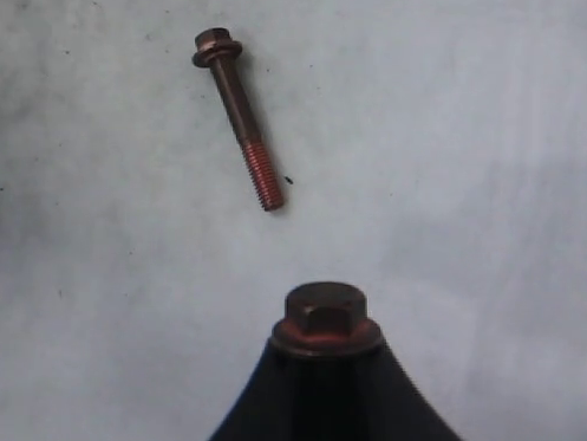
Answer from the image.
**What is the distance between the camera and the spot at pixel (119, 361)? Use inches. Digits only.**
9.1

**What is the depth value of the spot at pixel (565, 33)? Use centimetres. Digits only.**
20.4

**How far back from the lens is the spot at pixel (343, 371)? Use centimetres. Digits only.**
9.8

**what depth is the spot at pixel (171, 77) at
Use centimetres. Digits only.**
23.5

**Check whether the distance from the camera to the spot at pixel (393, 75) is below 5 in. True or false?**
False

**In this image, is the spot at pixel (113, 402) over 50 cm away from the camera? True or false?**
False

